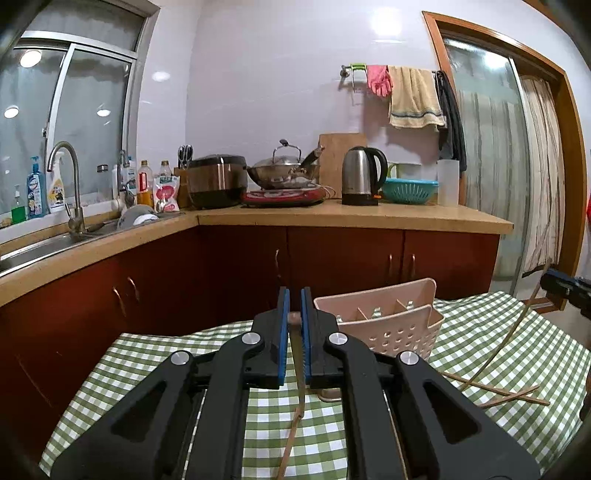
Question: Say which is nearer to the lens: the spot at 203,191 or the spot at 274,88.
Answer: spot at 203,191

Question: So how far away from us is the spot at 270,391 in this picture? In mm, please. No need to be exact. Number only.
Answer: 277

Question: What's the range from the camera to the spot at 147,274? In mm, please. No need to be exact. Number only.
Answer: 571

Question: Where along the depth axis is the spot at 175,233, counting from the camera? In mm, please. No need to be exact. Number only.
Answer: 695

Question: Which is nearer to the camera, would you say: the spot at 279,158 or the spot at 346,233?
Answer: spot at 346,233

